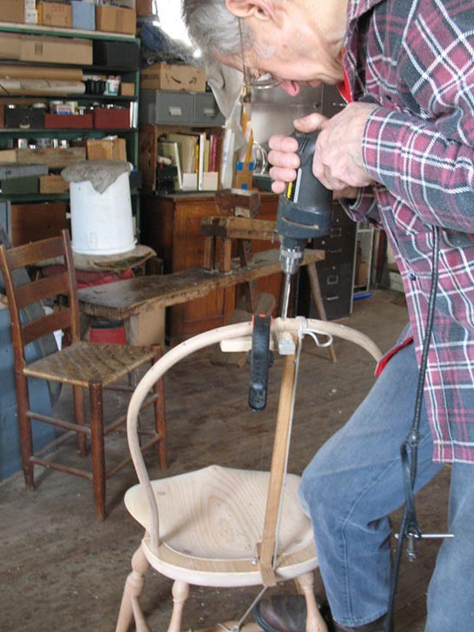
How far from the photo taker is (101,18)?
374 cm

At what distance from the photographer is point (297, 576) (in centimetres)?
135

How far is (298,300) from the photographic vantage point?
169 inches

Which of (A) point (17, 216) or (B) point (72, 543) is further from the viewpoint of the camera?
(A) point (17, 216)

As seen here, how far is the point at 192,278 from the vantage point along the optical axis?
119 inches

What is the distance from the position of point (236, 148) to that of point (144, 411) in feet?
6.35

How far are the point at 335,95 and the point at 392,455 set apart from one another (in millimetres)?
3310

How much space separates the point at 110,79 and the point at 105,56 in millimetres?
141

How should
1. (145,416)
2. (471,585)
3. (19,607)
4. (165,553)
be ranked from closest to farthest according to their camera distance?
1. (471,585)
2. (165,553)
3. (19,607)
4. (145,416)

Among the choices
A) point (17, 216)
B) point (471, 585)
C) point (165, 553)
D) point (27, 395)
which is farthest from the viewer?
point (17, 216)

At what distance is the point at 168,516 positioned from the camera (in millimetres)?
1412

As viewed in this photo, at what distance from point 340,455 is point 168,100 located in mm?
3090

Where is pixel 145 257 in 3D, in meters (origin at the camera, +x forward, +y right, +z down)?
(3.29, -0.42, -0.27)

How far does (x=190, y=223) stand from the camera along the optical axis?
390cm

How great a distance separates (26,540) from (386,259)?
366 cm

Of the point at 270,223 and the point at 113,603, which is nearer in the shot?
the point at 113,603

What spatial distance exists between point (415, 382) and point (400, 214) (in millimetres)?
362

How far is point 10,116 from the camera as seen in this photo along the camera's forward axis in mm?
3571

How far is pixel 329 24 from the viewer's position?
1012 millimetres

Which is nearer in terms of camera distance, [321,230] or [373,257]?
[321,230]

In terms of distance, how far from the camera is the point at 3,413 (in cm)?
240

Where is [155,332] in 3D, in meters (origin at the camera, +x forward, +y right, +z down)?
(3.57, -0.40, 0.08)

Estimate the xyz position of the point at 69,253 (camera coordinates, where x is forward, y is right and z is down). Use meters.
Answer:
(2.44, -0.57, -0.21)
